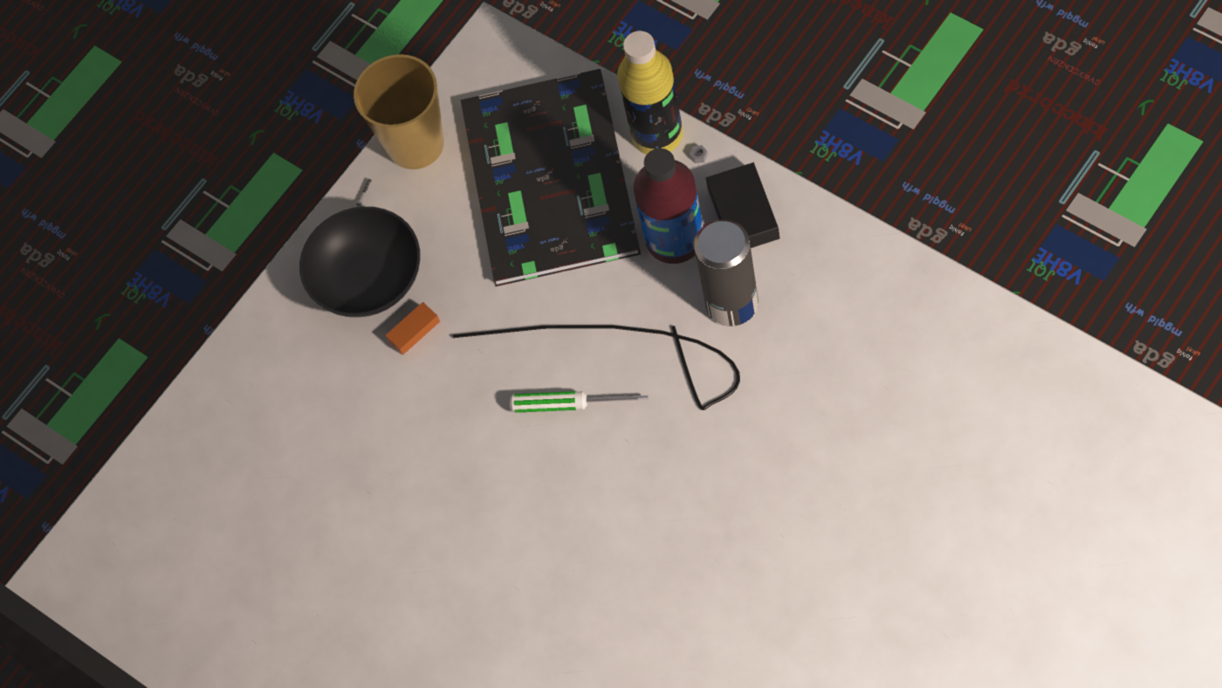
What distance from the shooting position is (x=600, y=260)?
248.1cm

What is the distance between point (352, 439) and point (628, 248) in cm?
33.8

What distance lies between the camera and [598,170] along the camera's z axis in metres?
2.516

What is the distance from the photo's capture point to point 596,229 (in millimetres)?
2487

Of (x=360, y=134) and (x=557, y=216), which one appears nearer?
(x=557, y=216)

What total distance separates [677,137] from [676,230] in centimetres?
14.9

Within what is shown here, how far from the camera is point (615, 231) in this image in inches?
97.74

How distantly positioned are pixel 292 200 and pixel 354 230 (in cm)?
76.8

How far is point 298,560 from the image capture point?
2381mm

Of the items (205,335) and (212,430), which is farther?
(205,335)

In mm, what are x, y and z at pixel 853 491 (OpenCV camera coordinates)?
(232, 142, 2342)

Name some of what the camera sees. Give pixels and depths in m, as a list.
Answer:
- can (726, 272): 2.325 m
- box (744, 202): 2.463 m

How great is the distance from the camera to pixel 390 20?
3.370 meters

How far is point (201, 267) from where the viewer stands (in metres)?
3.236

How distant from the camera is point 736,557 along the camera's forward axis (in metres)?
2.328

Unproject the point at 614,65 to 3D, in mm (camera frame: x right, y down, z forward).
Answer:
(5, -375, 3294)

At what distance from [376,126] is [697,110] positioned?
0.866 m

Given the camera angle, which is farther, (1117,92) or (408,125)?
(1117,92)
